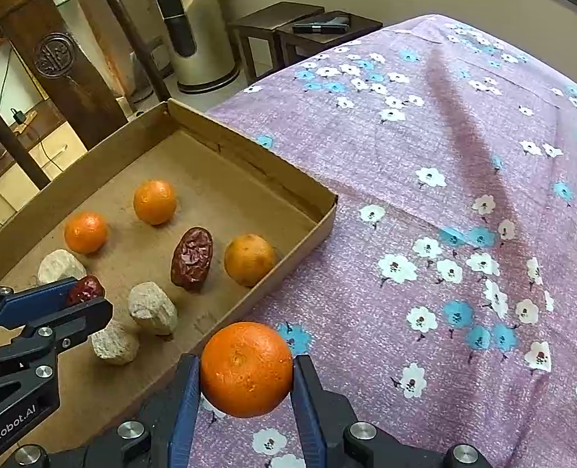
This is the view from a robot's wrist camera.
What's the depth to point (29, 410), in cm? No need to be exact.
8 cm

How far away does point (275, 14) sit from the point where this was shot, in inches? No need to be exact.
52 in

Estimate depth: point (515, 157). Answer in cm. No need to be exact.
30 cm

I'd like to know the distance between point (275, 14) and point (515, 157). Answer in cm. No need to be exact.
139 cm

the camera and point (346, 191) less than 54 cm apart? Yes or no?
yes

